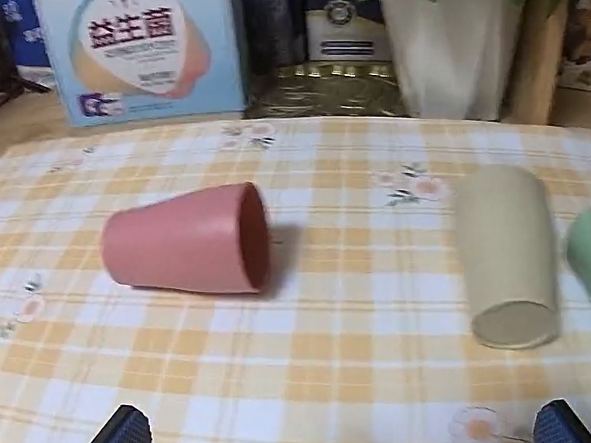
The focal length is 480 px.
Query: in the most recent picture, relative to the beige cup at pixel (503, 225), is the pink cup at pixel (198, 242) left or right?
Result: left
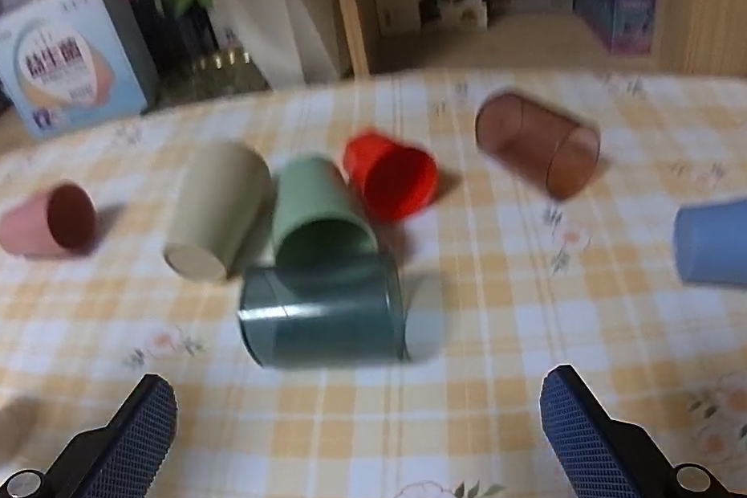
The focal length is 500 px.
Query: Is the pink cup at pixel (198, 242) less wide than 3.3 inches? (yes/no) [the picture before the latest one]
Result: yes
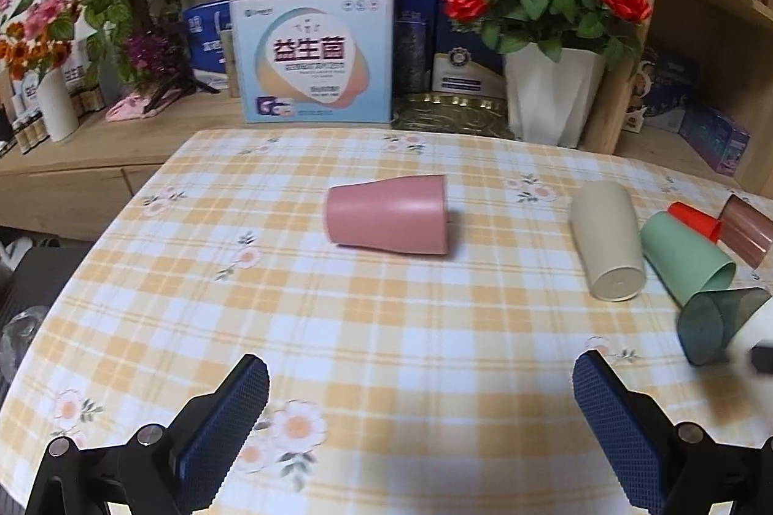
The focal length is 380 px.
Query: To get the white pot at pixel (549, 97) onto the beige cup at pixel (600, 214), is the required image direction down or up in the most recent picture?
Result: down
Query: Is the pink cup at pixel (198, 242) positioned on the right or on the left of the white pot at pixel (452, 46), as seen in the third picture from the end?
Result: left
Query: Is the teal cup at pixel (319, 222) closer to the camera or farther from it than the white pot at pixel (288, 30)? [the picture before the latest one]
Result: closer
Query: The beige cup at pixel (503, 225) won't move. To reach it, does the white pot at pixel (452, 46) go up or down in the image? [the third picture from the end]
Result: down
